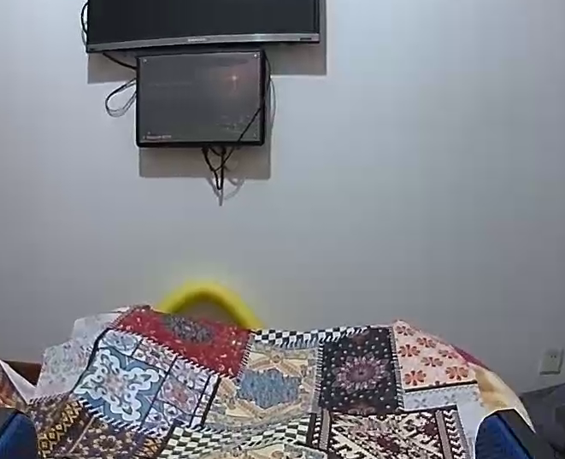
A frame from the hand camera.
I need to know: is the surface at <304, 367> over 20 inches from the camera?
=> Yes.
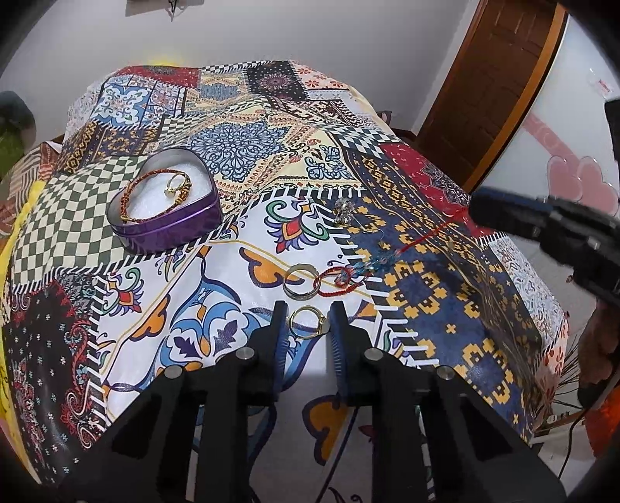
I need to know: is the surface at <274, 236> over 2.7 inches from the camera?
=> Yes.
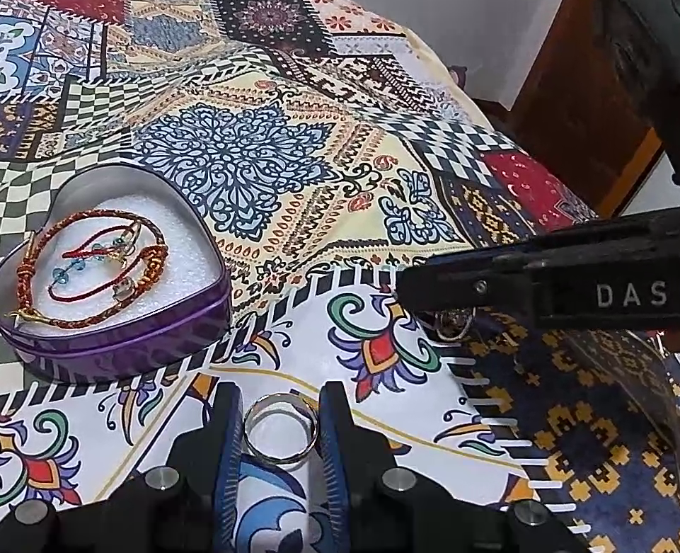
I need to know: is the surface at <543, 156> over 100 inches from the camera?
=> No.
